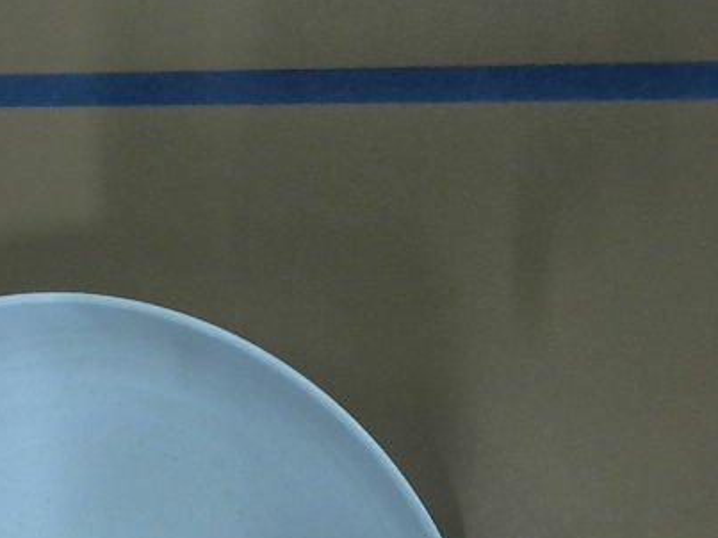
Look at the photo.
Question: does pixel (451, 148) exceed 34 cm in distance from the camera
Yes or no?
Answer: no

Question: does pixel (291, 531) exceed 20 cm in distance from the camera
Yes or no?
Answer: yes

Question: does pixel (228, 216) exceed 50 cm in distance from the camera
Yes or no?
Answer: no

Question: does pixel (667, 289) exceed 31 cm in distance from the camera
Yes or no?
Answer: no

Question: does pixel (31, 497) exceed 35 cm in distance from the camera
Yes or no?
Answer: no

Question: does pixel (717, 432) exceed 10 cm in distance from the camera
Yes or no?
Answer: yes

